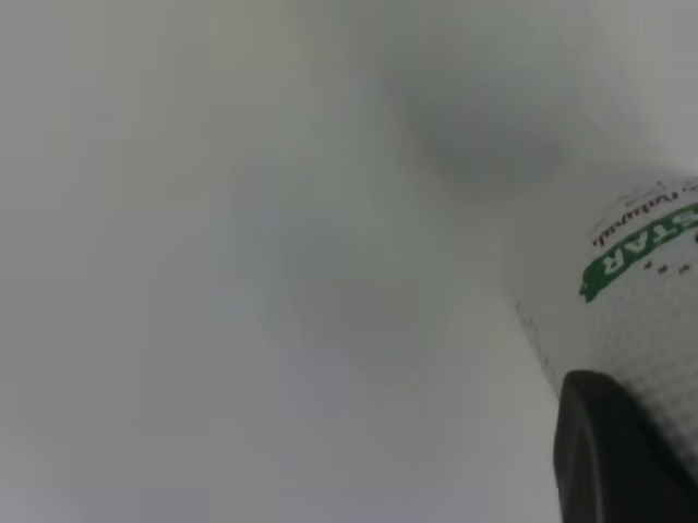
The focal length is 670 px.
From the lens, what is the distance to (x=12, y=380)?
1.067ft

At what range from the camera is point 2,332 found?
1.050ft

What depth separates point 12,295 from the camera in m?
0.315

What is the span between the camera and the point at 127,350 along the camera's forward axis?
0.314 meters

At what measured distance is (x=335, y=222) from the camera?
0.955ft

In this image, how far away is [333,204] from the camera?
11.39 inches

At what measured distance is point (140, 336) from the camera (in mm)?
312

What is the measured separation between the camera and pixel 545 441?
0.982 feet
